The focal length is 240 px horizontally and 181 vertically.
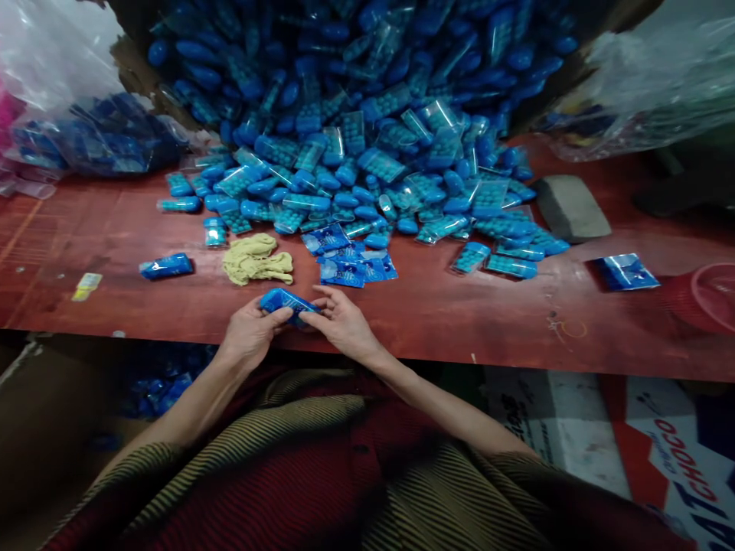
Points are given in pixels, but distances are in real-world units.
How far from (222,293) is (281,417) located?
0.228 metres

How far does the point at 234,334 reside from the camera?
23.8 cm

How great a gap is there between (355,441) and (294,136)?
0.531 metres

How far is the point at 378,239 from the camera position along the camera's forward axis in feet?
1.330

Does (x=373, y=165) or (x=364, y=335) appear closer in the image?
(x=364, y=335)

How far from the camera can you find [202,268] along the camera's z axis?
0.341 meters

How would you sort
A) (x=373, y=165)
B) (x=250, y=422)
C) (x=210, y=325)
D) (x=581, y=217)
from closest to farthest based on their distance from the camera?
(x=250, y=422) < (x=210, y=325) < (x=373, y=165) < (x=581, y=217)

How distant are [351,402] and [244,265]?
27.5 centimetres

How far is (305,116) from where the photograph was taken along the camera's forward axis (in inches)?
13.63

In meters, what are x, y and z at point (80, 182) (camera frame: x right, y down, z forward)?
(-0.549, -0.241, 0.357)

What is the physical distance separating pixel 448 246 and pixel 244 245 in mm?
332

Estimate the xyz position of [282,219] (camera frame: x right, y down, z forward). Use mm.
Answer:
(-134, -118, 363)

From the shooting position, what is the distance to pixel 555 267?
1.538 ft

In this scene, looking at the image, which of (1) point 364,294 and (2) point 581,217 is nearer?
(1) point 364,294

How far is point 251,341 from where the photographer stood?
234mm

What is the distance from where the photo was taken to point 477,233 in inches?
17.89

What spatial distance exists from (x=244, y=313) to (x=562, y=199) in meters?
0.540

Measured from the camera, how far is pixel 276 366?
0.384 metres

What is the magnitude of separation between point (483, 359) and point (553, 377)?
0.648 metres

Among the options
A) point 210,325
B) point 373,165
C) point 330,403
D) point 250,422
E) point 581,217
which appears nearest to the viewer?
point 250,422

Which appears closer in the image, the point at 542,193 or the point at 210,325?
the point at 210,325

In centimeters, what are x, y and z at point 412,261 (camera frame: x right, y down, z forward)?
(6.7, -3.0, 41.4)

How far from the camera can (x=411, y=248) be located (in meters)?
0.423
